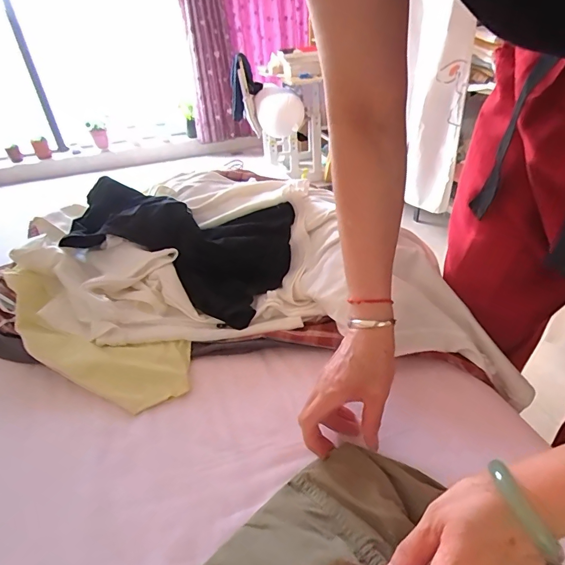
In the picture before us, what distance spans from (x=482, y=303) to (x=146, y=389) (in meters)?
0.467

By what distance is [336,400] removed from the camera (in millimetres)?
383

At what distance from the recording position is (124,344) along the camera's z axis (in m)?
0.552

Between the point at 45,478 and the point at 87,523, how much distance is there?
7.5 cm

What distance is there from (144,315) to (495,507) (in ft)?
1.572

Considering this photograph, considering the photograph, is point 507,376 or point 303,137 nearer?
point 507,376

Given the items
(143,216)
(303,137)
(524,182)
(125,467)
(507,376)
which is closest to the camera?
(125,467)

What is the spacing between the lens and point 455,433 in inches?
16.81

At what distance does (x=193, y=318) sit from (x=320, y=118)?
198.1cm

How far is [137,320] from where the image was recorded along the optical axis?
1.875ft

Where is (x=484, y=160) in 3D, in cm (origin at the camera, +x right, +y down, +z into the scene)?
(25.5, -15.3, 49.5)

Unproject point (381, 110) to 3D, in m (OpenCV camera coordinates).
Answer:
(0.089, -0.155, 0.356)

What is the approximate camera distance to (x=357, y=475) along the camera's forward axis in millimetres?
368

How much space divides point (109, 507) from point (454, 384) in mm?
395

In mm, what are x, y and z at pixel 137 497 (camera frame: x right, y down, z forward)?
(-147, 217, 394)

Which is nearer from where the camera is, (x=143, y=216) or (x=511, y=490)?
(x=511, y=490)

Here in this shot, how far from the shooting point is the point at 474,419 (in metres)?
0.432

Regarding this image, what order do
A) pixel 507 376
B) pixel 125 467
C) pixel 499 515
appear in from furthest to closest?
pixel 507 376 → pixel 125 467 → pixel 499 515

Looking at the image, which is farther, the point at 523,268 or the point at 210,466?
the point at 523,268

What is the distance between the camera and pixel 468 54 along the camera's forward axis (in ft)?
4.372

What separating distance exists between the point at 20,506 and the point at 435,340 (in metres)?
0.500

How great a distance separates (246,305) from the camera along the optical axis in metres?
0.579

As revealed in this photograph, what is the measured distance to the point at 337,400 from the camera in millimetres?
383
